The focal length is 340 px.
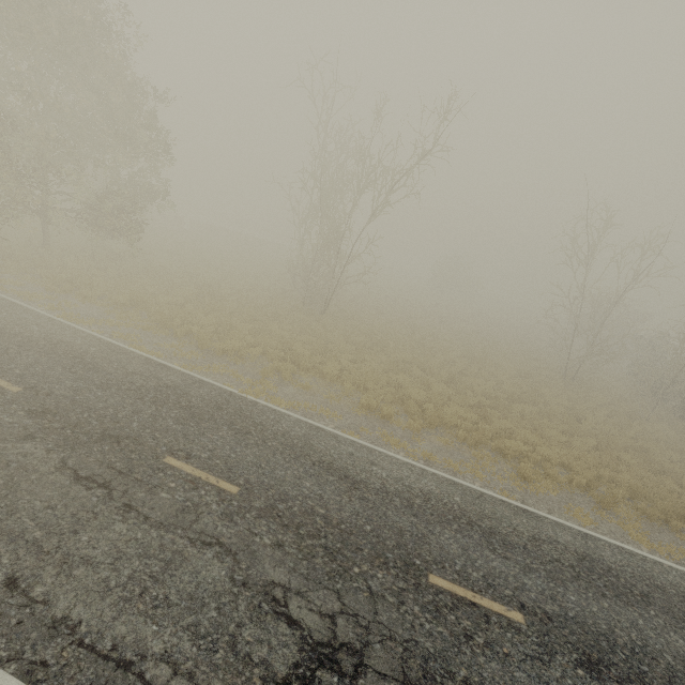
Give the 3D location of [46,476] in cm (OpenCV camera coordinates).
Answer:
(-539, 245, 624)

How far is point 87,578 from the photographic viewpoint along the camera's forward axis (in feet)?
16.3

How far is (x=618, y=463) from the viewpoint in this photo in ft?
44.2

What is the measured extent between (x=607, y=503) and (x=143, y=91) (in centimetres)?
2715

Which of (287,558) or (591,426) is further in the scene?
(591,426)

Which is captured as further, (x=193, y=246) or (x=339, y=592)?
(x=193, y=246)

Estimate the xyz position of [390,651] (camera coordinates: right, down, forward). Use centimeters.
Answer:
(72, 465, 515)

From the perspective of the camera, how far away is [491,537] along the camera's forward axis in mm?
7914

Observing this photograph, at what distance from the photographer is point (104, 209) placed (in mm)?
17734

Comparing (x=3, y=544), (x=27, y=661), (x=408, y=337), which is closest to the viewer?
(x=27, y=661)

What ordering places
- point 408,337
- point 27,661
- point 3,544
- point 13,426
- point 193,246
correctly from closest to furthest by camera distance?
1. point 27,661
2. point 3,544
3. point 13,426
4. point 408,337
5. point 193,246

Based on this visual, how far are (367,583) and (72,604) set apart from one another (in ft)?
14.4

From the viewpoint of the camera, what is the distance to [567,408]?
18.9 meters

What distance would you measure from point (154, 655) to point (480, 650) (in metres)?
4.85

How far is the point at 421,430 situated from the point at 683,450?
15.9 meters

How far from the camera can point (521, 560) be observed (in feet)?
24.7

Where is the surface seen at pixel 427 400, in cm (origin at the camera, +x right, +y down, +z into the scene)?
(358, 245, 1440)

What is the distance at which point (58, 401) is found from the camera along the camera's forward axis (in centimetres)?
807

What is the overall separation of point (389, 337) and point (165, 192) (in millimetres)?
16389

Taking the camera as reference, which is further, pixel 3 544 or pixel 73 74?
pixel 73 74

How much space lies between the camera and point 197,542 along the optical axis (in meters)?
5.88

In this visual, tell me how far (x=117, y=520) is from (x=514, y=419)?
14.7 m
